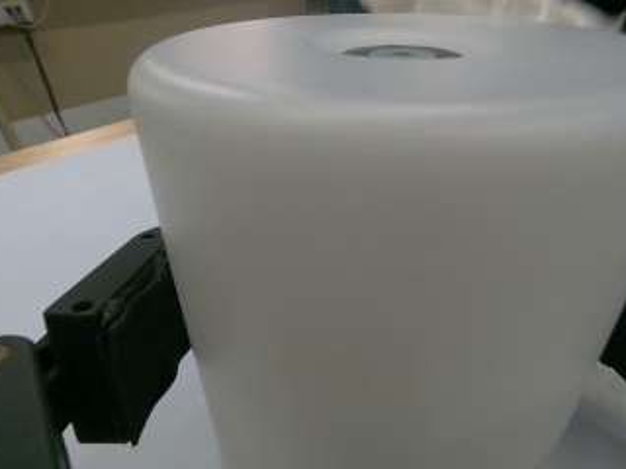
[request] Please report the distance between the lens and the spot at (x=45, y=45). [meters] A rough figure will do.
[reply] 1.33 m.
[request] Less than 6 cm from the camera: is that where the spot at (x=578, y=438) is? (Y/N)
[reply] N.
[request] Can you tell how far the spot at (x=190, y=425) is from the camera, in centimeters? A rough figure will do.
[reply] 17 cm.
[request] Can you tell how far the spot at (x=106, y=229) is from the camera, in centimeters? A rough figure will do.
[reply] 28 cm.
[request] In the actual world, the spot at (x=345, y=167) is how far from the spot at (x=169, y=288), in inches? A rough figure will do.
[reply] 2 in.
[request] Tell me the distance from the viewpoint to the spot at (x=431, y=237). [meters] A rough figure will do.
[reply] 0.05 m.
